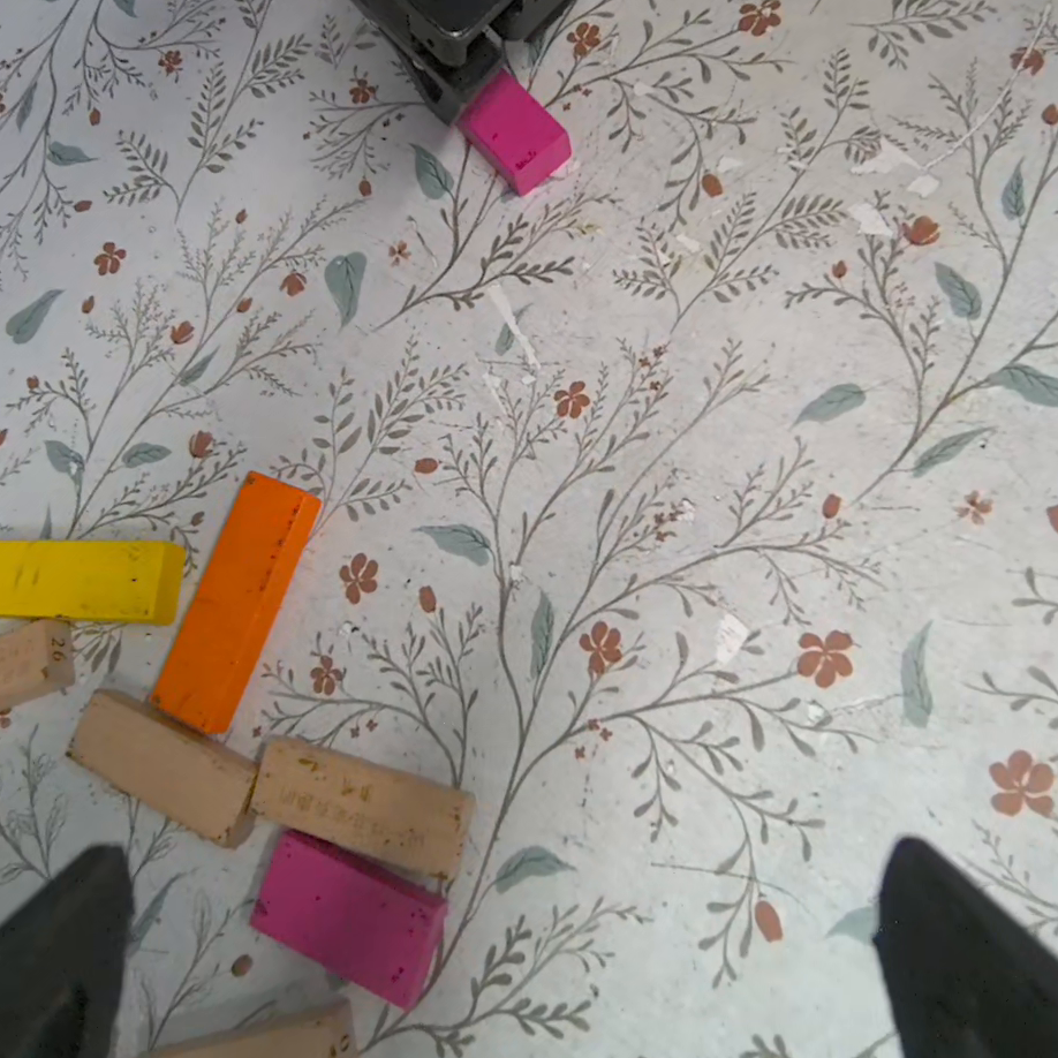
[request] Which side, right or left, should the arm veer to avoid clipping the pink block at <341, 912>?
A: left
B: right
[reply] B
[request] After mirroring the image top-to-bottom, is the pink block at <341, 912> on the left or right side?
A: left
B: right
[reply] A
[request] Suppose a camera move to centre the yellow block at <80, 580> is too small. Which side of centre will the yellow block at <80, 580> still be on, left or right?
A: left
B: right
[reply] A
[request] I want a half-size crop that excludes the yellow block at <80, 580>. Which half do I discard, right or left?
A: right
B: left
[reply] B
